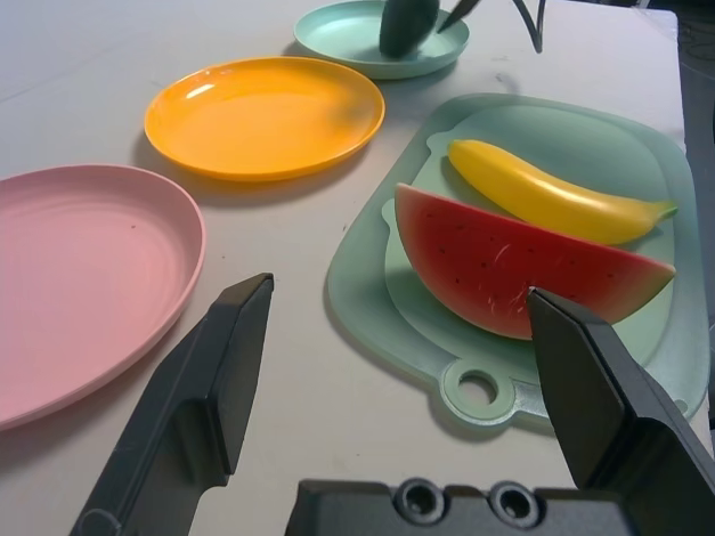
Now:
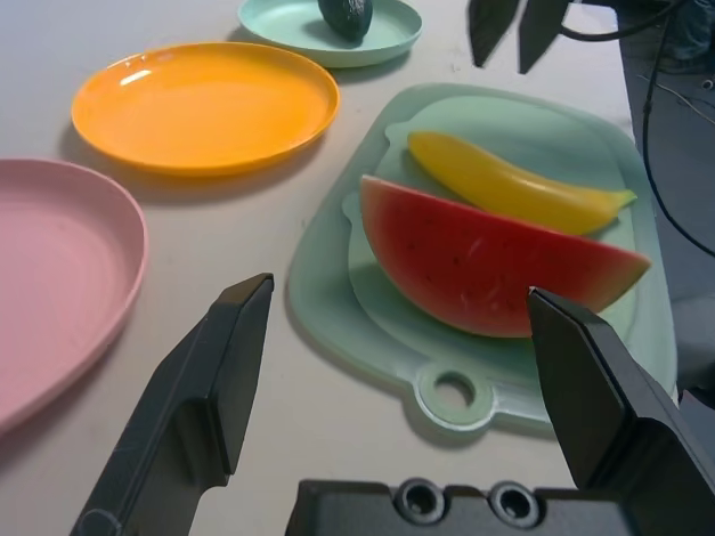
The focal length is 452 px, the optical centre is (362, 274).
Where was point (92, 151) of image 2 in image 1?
[160, 158]
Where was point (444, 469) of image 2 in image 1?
[464, 462]
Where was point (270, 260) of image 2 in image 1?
[314, 261]
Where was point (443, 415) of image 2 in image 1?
[466, 410]
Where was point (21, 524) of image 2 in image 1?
[95, 476]
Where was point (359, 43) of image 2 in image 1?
[408, 56]
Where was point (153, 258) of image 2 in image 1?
[209, 255]
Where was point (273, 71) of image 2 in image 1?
[323, 83]
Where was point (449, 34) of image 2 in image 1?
[497, 44]
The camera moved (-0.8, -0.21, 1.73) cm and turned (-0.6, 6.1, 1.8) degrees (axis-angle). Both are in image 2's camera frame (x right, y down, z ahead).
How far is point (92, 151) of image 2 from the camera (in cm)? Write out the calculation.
Same point in image 1: (160, 158)
Lens distortion: small
With the camera's turn undone = (160, 158) rotated by (0.6, -6.1, -1.8) degrees = (95, 154)
Disparity in x = 95 - 92 = 3 px, too small to triangulate
Depth ≈ 33.0 cm
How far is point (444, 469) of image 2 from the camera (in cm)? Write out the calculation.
Same point in image 1: (464, 462)
Lens distortion: small
With the camera's turn undone = (464, 462) rotated by (0.6, -6.1, -1.8) degrees = (420, 451)
Disparity in x = 420 - 444 = -24 px
Pixels from centre = 420 - 362 = 58 px
Depth = (focal length * move right - pixels from centre * move ahead) / disparity = (452 * (-0.8) - 58 * 1.73) / (-24) = (-361.6 - 100.34) / (-24) = -461.94 / (-24) = 19.2 cm
